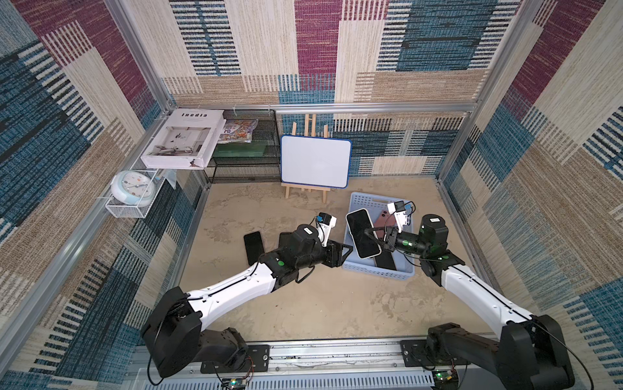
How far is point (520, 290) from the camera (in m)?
0.806
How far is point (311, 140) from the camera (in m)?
1.009
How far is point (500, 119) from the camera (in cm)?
86.7
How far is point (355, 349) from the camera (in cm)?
77.8
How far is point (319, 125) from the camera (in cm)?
104.8
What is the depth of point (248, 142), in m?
0.843
